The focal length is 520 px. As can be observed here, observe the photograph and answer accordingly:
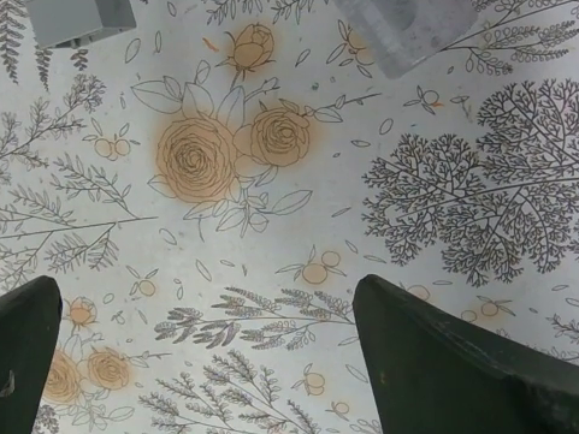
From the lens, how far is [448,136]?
0.222 m

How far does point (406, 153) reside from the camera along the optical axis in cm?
22.6

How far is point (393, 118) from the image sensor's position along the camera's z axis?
0.223 metres

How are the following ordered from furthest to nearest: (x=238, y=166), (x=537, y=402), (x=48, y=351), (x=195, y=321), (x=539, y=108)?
(x=195, y=321) > (x=238, y=166) > (x=539, y=108) > (x=48, y=351) > (x=537, y=402)

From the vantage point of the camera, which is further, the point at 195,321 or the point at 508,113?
the point at 195,321

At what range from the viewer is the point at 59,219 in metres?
0.264

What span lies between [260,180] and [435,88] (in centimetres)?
8.2

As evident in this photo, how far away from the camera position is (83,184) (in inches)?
10.04

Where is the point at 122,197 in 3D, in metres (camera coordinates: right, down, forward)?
(-0.085, -0.010, 0.254)

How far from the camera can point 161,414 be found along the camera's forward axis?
0.296m

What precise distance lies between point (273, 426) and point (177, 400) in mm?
56

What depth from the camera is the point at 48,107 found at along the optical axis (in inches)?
9.60

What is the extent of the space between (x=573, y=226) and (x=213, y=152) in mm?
152

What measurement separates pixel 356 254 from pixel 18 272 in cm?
19.0

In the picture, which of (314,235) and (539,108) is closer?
(539,108)

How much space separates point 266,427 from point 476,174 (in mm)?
170

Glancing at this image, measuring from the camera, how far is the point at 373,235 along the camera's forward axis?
240mm

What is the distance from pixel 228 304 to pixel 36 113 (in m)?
0.137

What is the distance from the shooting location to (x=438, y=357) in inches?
3.92

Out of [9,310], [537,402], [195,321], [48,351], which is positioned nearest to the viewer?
[537,402]

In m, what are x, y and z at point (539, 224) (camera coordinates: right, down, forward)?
(0.100, 0.003, 0.228)

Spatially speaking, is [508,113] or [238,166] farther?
[238,166]

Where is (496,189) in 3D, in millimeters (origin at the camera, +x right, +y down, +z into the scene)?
(83, -11, 226)
